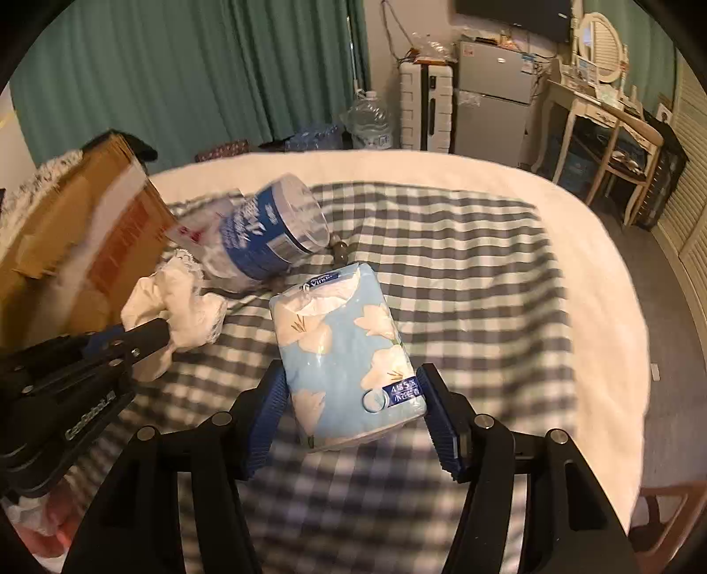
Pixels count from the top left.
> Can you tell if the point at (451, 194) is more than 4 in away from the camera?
Yes
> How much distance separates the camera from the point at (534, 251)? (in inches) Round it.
7 in
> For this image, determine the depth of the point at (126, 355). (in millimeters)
98 mm
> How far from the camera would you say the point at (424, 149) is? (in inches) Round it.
51 in
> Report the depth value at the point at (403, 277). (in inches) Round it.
8 in
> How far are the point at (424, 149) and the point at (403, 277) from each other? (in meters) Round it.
1.41 m
